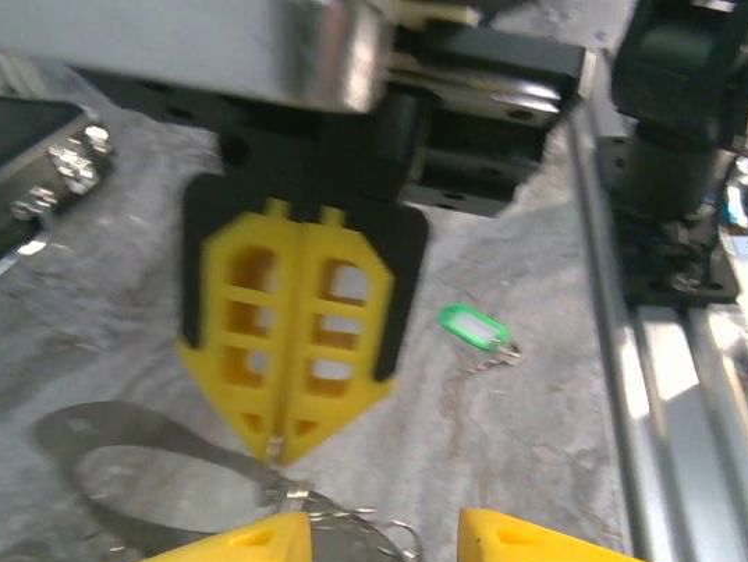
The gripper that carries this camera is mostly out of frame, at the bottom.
Prompt: The green key is on the left or the right of the end effector?
Response: Going by the photo, right.

Prompt: If the gripper moves 12 inches in the direction it points, is it still short of the green key, or not?
Response: No.

